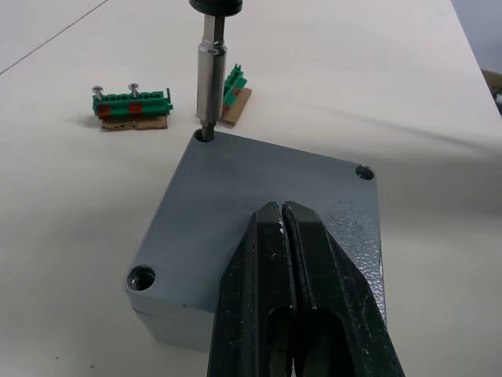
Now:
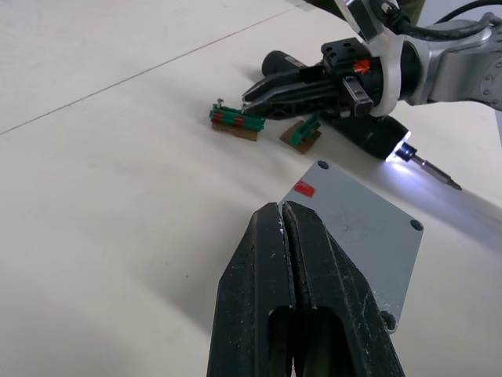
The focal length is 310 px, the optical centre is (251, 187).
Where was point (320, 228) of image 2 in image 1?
on the gripper
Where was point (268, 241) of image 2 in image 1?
on the gripper
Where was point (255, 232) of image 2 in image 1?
on the gripper
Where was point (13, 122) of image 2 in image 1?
out of view
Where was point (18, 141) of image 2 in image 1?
out of view
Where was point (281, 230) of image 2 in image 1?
on the gripper
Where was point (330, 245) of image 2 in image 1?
on the gripper
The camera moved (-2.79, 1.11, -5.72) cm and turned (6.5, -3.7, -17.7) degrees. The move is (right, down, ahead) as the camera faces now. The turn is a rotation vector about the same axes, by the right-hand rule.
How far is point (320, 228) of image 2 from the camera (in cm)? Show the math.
In image 1: it moves with the camera, so can't triangulate
Depth by eye ≈ 7.6 cm
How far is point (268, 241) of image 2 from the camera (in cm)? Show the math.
In image 1: it moves with the camera, so can't triangulate
Depth by eye ≈ 7.1 cm
